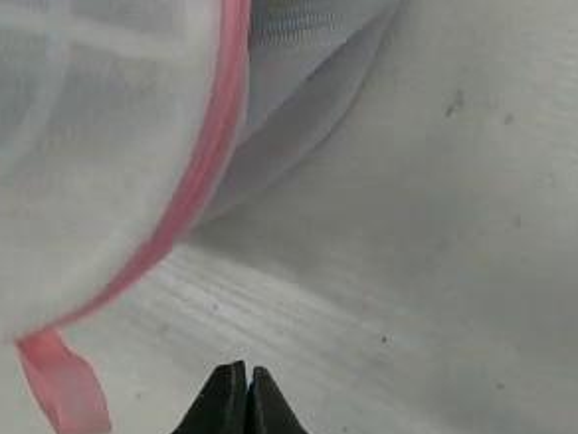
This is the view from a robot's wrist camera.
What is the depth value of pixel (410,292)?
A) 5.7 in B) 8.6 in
B
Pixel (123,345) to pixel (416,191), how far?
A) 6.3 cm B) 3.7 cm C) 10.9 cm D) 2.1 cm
C
